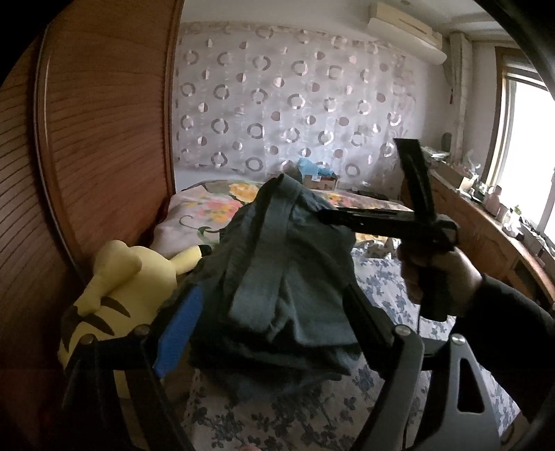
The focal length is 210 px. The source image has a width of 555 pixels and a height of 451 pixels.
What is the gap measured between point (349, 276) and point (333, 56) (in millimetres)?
2016

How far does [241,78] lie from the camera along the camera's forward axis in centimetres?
146.2

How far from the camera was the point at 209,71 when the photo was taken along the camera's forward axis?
4.615 feet

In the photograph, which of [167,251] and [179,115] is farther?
[179,115]

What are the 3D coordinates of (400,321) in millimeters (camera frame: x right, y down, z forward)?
(199, 135, 268)

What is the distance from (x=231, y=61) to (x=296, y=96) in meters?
0.650

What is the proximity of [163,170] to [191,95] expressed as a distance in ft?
3.617

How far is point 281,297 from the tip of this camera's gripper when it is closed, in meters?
0.021

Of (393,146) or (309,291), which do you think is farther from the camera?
(393,146)

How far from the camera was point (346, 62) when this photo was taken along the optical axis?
4.471 feet

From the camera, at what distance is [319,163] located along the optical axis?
1923 millimetres

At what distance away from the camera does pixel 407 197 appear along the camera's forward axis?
193.4cm

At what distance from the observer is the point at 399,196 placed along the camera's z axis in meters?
2.067

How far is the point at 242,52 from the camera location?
51.94 inches

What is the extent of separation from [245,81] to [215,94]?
0.908 ft

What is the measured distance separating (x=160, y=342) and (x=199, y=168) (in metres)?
2.075

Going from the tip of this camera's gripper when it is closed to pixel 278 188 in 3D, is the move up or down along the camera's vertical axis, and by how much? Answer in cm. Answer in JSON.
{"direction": "up", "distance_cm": 8.7}

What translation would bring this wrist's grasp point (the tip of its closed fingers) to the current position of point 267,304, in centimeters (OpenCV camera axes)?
(-0.3, 1.2, 0.7)

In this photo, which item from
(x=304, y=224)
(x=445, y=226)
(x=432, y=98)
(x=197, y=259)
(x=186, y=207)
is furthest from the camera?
(x=432, y=98)

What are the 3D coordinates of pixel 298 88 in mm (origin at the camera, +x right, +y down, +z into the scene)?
(233, -1244, 1533)

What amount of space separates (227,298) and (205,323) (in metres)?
0.025

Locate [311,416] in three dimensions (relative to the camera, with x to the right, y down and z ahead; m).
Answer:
(0.041, 0.188, 0.159)

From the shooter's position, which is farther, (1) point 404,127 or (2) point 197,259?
(1) point 404,127

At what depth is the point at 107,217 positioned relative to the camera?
0.541m

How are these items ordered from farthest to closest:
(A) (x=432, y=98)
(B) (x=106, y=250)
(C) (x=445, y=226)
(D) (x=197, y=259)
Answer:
(A) (x=432, y=98) > (D) (x=197, y=259) > (B) (x=106, y=250) > (C) (x=445, y=226)

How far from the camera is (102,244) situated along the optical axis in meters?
0.518

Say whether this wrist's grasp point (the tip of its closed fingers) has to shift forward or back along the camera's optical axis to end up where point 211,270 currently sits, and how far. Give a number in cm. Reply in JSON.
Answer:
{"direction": "forward", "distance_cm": 4.0}
